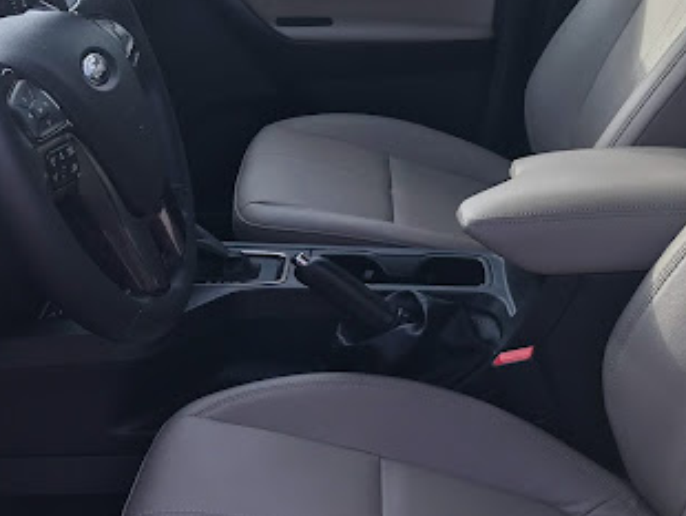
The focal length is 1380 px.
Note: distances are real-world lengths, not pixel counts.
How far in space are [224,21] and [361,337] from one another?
127 cm

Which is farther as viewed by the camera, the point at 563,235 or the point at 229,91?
the point at 229,91

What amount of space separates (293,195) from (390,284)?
0.39 m

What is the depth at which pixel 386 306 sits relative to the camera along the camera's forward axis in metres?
1.83

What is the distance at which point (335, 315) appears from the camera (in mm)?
1878

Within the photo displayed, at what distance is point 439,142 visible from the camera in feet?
8.79

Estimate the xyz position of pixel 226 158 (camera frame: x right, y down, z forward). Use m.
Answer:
(-0.24, -0.21, 2.91)

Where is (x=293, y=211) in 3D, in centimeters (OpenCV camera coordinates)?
(-8, -7, 223)

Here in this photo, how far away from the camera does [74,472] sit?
1796 mm

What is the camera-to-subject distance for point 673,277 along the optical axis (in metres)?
1.51

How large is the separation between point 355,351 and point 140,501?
0.46 m

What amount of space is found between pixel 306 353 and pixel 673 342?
1.93ft

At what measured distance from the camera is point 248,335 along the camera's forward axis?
1889mm

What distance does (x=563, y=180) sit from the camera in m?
1.76

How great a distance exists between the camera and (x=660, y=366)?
1.49 m

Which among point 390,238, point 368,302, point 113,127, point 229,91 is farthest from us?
point 229,91

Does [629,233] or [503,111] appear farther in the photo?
[503,111]

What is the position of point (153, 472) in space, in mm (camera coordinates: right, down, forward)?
(-199, 225, 1482)

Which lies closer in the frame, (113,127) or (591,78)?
(113,127)

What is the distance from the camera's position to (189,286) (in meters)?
1.69

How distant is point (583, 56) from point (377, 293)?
32.2 inches

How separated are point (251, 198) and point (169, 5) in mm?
773

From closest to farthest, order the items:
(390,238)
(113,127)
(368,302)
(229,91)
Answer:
(113,127)
(368,302)
(390,238)
(229,91)
